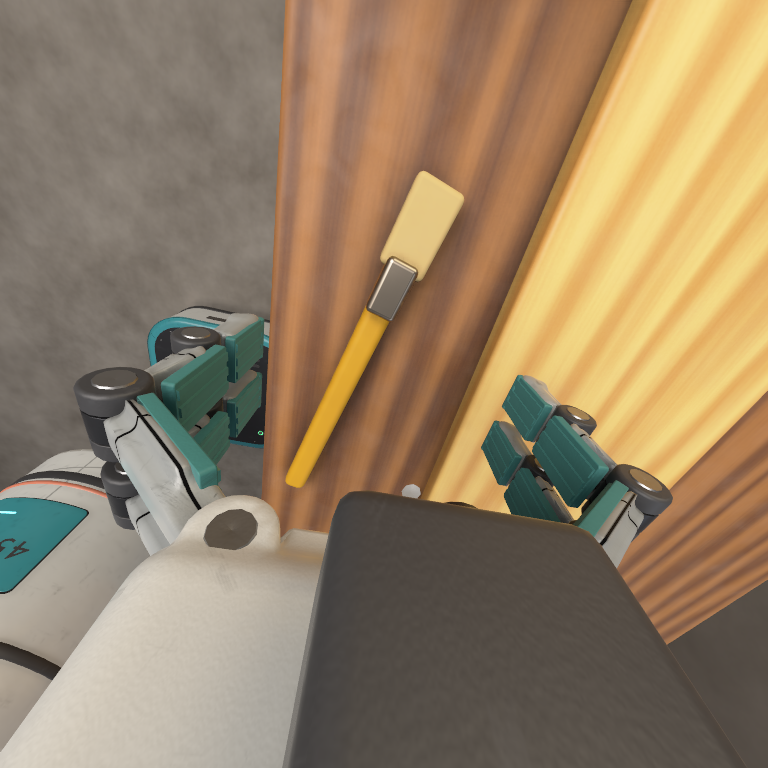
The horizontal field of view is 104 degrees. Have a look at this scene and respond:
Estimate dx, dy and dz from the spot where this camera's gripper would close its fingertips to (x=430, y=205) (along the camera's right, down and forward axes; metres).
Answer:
(0.034, -0.136, 0.072)

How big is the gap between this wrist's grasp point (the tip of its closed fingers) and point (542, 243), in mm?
187

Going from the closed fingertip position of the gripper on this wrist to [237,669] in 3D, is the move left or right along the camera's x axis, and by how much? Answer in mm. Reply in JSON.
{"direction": "left", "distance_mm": 17}

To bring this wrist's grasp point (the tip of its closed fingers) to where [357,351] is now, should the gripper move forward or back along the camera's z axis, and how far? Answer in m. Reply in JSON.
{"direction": "forward", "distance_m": 0.136}

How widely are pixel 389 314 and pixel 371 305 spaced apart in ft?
0.056

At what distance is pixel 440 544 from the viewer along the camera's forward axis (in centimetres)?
2.9

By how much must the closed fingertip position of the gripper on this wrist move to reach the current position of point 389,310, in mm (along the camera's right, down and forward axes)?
(4, -65, 105)

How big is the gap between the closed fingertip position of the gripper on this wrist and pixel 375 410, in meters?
0.195

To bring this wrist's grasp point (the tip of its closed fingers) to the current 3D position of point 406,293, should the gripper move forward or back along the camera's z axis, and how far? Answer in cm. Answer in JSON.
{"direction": "forward", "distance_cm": 9.9}

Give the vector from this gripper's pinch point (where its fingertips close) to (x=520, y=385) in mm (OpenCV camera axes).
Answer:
(63, -2, -10)

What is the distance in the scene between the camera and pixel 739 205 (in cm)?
21.8

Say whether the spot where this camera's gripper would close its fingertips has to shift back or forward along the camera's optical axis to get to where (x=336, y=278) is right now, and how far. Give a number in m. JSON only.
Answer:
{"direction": "forward", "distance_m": 0.123}

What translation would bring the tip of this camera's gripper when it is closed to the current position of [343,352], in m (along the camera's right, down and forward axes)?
(-0.042, -0.035, 0.158)

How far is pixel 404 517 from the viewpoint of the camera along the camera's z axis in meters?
0.031

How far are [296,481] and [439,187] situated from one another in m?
0.340

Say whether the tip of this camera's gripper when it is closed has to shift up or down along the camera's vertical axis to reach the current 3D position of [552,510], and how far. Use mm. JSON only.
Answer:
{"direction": "down", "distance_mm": 44}

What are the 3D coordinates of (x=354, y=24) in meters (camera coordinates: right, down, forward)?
(-0.019, -0.235, 0.196)

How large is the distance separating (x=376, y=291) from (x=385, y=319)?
0.025 metres

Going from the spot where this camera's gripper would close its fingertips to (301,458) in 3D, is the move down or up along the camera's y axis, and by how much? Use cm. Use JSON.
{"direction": "down", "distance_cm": 8.5}

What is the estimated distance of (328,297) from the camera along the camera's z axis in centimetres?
28.1
